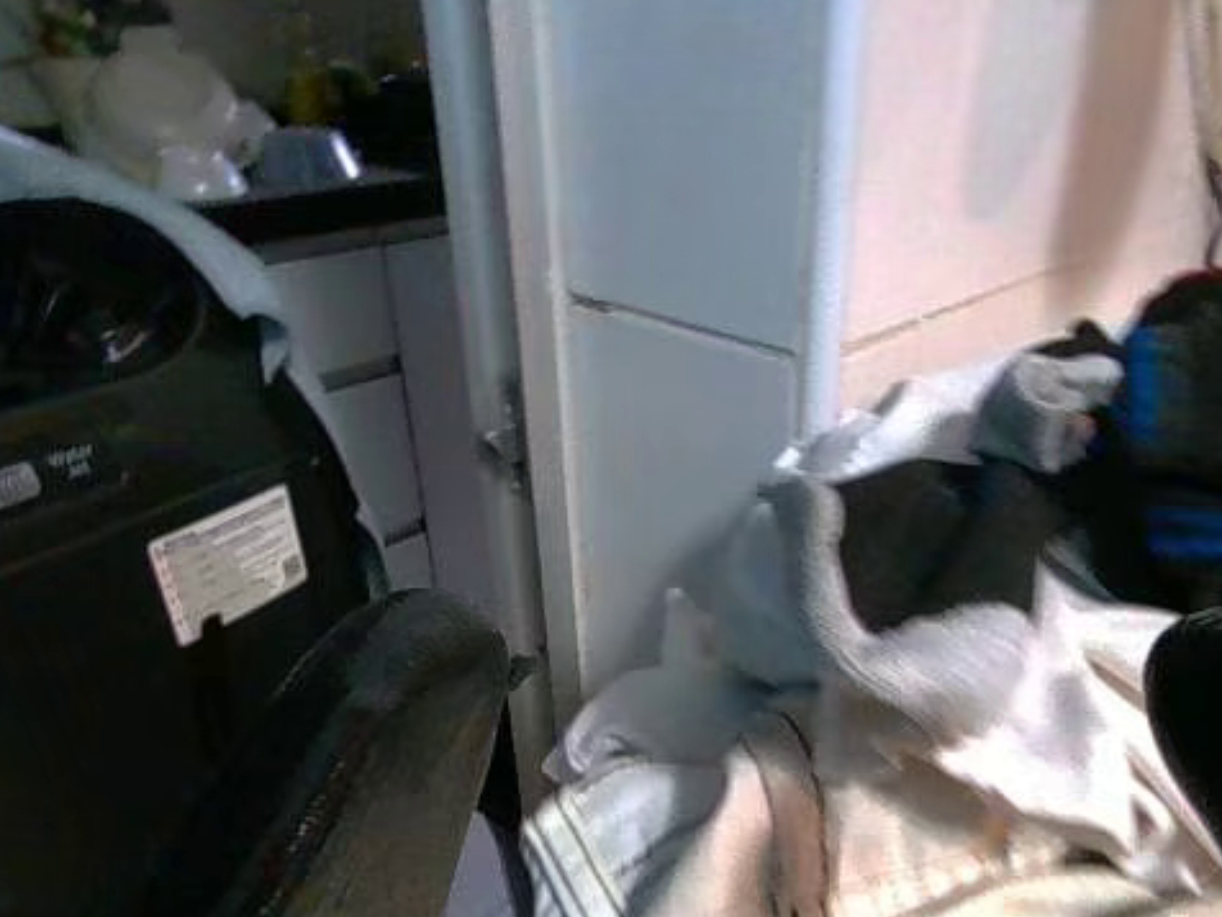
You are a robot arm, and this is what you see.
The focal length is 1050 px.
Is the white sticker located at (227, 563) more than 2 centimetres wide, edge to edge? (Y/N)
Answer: Y
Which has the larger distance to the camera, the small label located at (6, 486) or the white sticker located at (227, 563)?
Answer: The white sticker is the more distant one.
